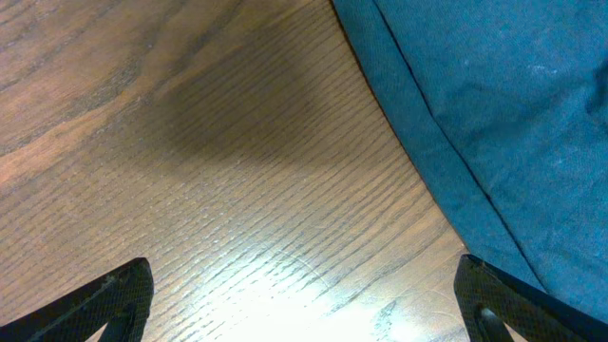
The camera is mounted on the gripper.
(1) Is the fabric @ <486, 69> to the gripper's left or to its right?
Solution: Right.
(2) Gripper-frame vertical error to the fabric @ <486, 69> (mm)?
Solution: Up by 50 millimetres.
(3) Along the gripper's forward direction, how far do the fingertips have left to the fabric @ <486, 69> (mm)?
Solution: 118 millimetres.
